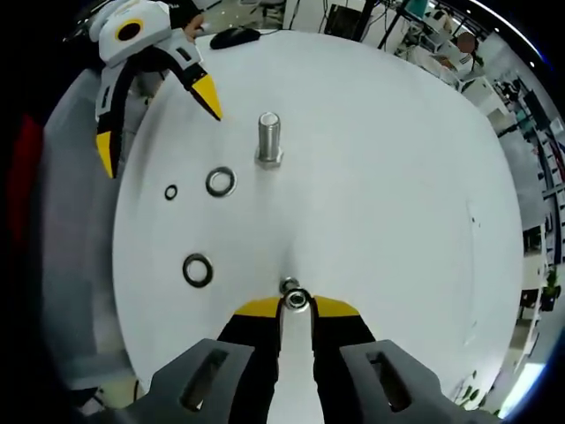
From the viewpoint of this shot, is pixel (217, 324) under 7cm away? no
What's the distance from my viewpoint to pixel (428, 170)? 23cm
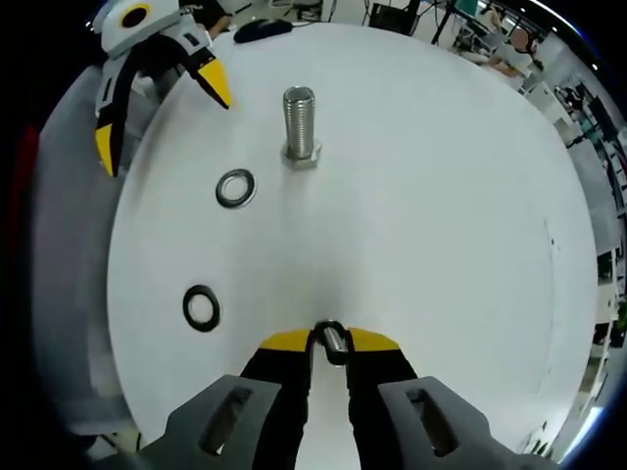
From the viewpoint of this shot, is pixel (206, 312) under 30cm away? yes
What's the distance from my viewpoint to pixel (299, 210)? 15cm
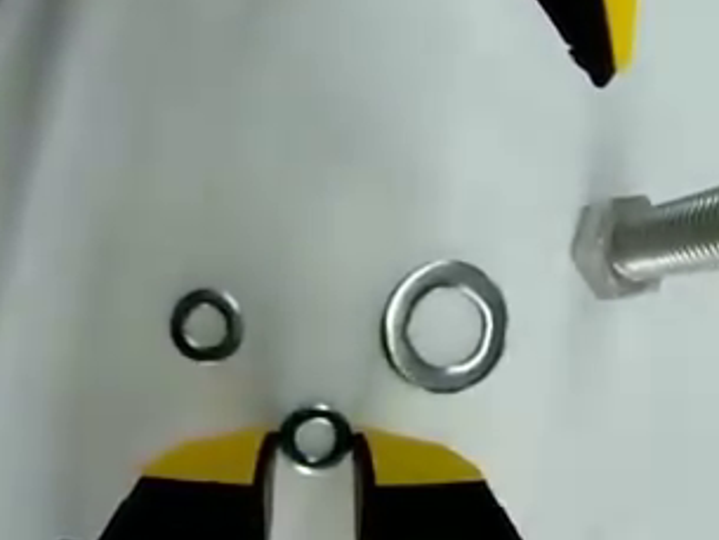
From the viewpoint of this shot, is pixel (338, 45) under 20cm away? yes
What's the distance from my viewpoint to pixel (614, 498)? 14cm
